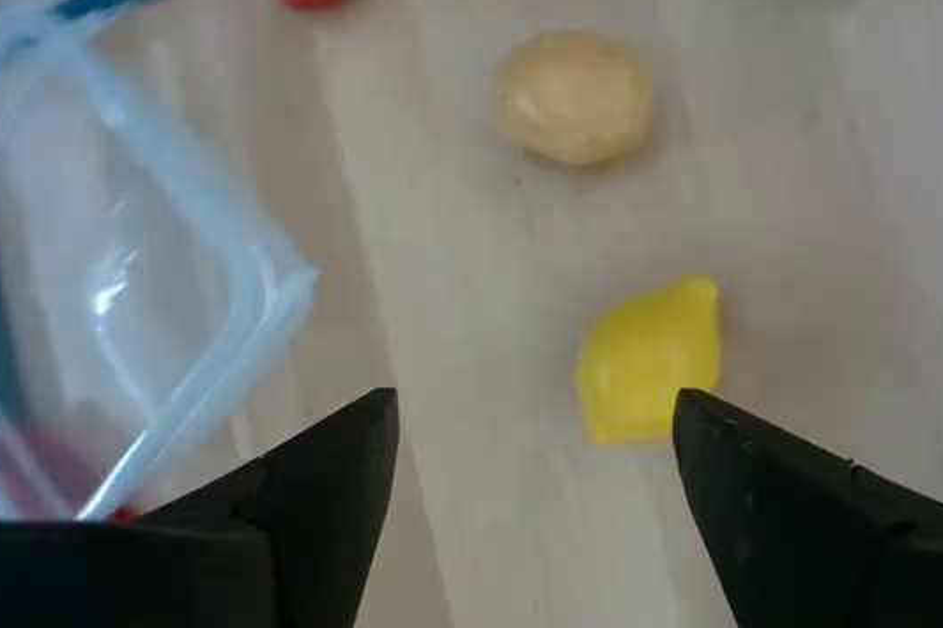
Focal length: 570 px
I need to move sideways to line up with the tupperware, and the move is 0.231 meters left.
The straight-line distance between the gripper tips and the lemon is 0.074 meters.
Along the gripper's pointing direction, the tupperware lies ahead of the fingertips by 0.196 meters.
